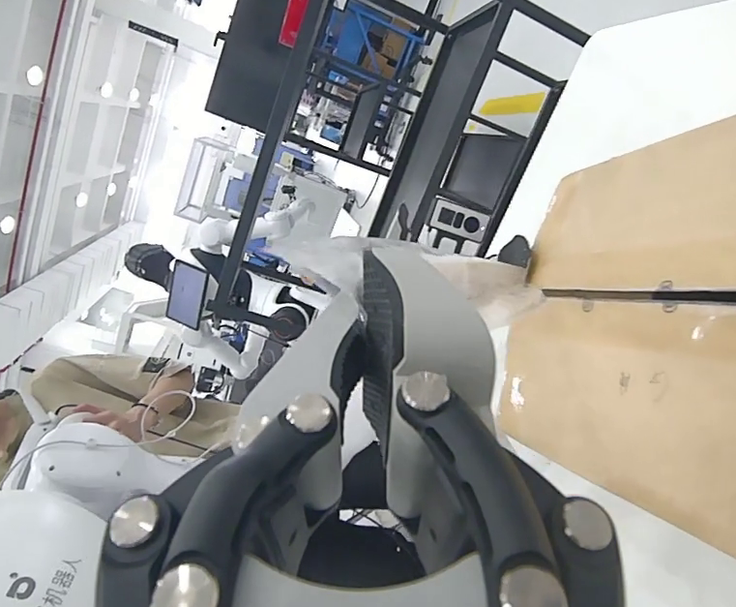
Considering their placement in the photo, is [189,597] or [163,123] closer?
[189,597]

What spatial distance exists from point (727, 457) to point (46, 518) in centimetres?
51.4

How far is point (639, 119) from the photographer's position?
560 millimetres

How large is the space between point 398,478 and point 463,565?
0.03 m

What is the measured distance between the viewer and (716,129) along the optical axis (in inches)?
10.16

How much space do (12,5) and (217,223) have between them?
4.02m

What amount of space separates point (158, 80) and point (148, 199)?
1.39 meters

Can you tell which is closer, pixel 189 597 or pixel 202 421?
pixel 189 597

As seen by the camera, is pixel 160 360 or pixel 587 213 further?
pixel 160 360

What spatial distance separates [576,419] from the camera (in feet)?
1.05

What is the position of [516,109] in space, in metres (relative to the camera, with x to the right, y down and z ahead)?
(0.685, -0.866, 2.066)

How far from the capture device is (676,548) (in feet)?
1.27

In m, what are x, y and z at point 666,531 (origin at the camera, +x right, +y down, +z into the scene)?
(0.257, 0.201, 0.400)

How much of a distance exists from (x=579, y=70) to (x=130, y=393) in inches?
40.71

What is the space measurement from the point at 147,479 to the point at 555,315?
19.83 inches

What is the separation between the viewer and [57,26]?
429.5cm

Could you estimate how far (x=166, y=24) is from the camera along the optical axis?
4.32m

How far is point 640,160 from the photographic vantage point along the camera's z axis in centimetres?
31.1

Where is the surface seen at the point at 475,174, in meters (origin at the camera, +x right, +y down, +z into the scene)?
(0.476, -0.544, 2.047)

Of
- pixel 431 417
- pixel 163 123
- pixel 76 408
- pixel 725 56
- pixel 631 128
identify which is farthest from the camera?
pixel 163 123

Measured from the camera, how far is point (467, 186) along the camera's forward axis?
6.871 feet

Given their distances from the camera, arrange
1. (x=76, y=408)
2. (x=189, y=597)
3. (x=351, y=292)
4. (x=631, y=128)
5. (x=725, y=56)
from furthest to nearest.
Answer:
1. (x=76, y=408)
2. (x=631, y=128)
3. (x=725, y=56)
4. (x=351, y=292)
5. (x=189, y=597)

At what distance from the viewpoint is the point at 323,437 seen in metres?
0.08
